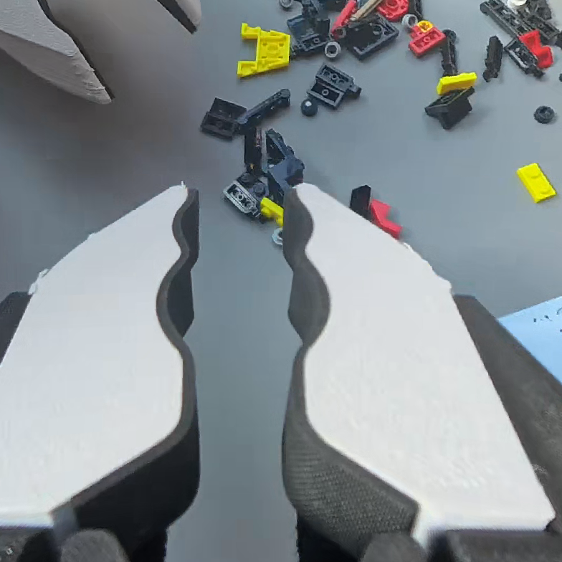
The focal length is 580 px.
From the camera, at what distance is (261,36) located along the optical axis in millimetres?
274

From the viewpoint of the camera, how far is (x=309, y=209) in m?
0.115

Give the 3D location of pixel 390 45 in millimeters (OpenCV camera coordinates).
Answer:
(52, -116, 278)

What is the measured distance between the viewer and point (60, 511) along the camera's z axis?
0.063 metres

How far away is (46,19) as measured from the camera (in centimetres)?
17.9

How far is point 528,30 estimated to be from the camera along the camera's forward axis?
0.903ft

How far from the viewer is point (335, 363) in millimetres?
83

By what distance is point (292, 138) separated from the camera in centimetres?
26.0

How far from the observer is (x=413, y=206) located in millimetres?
248

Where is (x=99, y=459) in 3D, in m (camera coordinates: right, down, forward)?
(-0.021, 0.021, 0.068)

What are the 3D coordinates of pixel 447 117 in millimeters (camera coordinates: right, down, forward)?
(73, -73, 257)

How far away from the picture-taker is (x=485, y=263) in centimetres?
24.0
